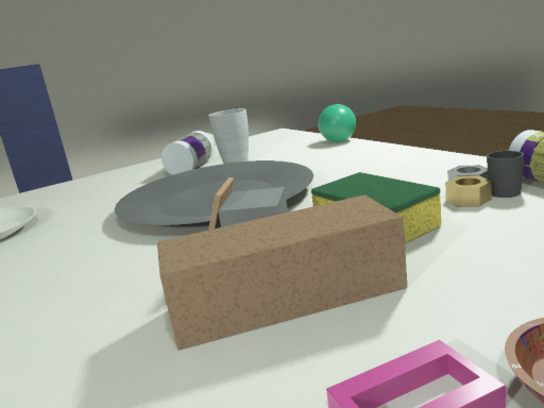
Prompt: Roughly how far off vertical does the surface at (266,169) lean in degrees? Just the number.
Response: 77

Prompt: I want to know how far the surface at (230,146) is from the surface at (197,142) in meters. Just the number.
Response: 0.070

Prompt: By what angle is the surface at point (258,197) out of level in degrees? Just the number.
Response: 0

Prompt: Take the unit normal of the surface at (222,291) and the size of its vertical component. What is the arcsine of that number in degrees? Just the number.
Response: 0

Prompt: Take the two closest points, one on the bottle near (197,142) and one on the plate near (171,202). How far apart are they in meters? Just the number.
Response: 0.027

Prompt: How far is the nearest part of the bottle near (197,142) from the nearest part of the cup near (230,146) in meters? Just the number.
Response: 0.029

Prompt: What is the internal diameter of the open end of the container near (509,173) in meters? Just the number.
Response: 0.031

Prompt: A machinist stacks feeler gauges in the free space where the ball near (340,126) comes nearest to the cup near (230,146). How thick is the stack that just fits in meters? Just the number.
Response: 0.134

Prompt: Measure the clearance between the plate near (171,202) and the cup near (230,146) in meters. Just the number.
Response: 0.022

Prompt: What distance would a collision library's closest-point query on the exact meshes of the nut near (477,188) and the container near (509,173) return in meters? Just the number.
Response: 0.005

